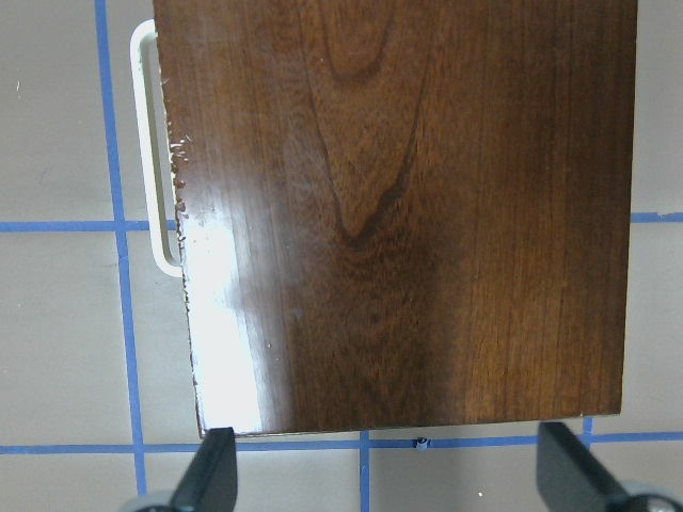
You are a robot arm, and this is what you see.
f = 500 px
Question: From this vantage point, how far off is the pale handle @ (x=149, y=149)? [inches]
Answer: The pale handle @ (x=149, y=149) sits about 13.7 in away.

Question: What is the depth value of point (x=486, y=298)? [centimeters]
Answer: The camera is 28.4 cm from point (x=486, y=298).

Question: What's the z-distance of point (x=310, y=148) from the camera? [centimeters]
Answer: About 26.8 cm from the camera.

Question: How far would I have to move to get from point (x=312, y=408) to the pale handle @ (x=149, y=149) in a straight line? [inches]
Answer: Somewhere around 8.2 in.

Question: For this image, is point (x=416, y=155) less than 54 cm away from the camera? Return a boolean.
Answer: true

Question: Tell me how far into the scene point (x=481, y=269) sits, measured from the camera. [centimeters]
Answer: Point (x=481, y=269) sits about 28.1 cm away.

